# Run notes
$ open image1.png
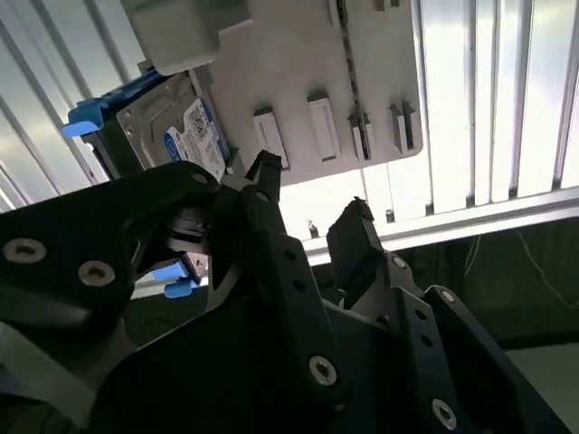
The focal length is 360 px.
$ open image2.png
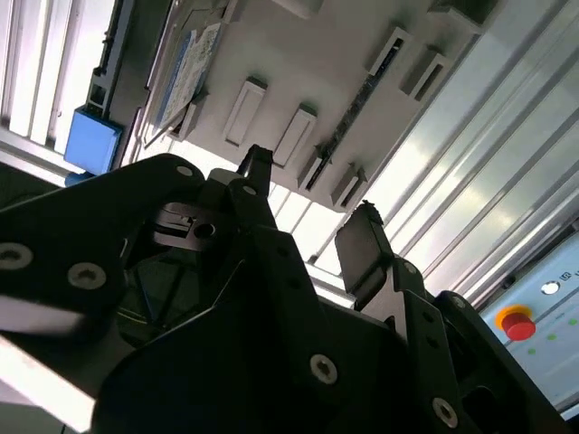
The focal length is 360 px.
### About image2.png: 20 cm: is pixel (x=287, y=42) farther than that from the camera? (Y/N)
Y

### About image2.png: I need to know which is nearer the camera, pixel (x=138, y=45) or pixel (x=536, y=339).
pixel (x=138, y=45)

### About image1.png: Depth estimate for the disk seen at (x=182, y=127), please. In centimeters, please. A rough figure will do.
23

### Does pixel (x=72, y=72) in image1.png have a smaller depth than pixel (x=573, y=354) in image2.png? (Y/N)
Y

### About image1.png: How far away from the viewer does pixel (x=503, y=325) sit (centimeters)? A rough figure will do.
161

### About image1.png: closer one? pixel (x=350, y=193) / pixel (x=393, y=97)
pixel (x=393, y=97)

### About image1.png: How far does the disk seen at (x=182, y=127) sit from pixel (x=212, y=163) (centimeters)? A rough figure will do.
5

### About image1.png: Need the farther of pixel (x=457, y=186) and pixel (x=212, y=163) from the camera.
pixel (x=457, y=186)

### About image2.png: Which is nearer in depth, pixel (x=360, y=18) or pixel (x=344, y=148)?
pixel (x=360, y=18)

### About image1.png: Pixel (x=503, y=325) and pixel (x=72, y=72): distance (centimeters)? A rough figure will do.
185

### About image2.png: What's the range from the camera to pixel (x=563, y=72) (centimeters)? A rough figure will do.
29

